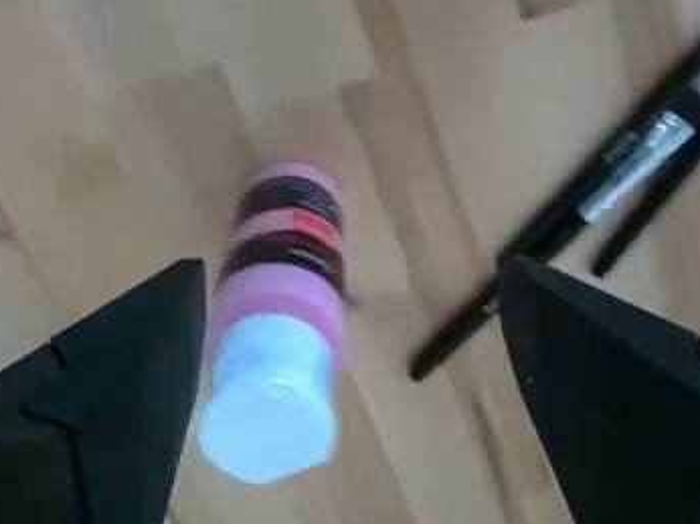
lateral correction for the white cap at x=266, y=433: 1.8 centimeters to the left
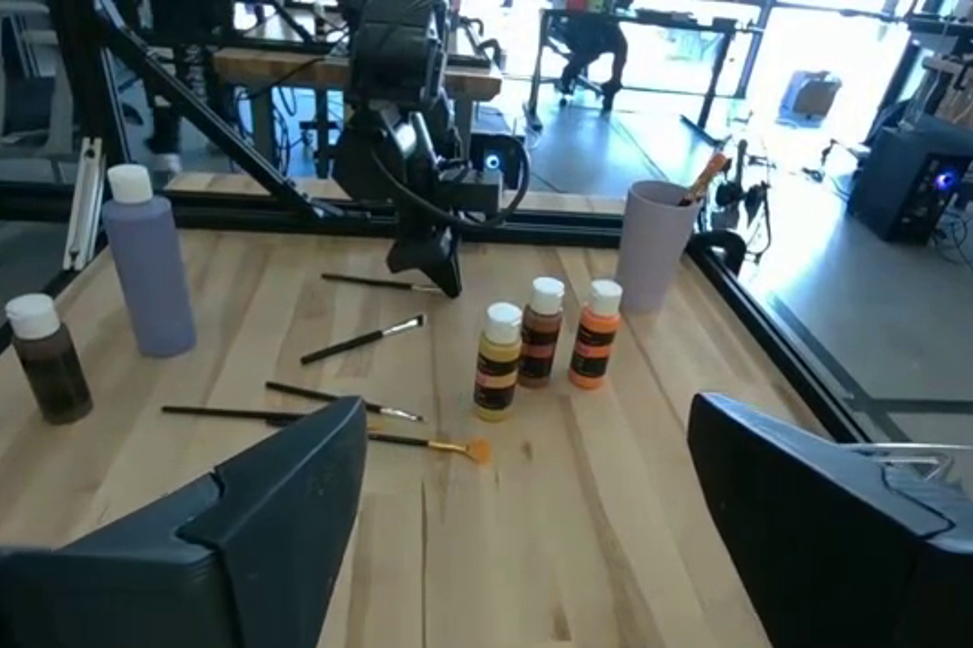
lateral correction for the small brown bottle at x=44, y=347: 32.2 centimeters to the left
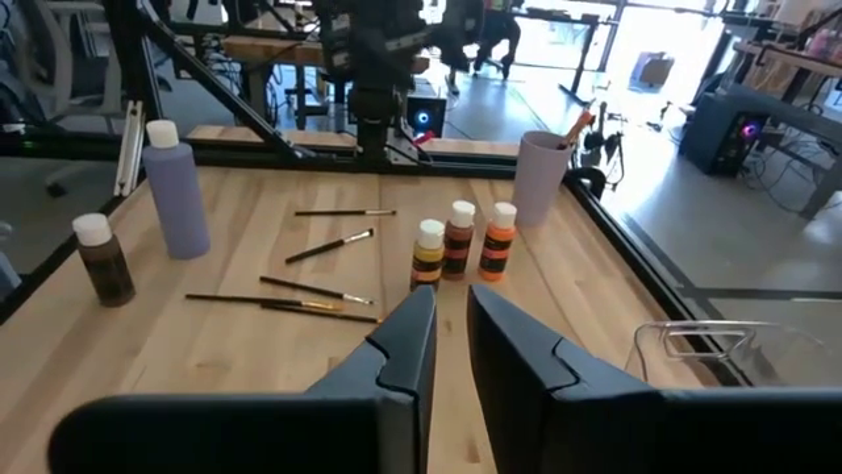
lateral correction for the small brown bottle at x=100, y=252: 32.2 centimeters to the left
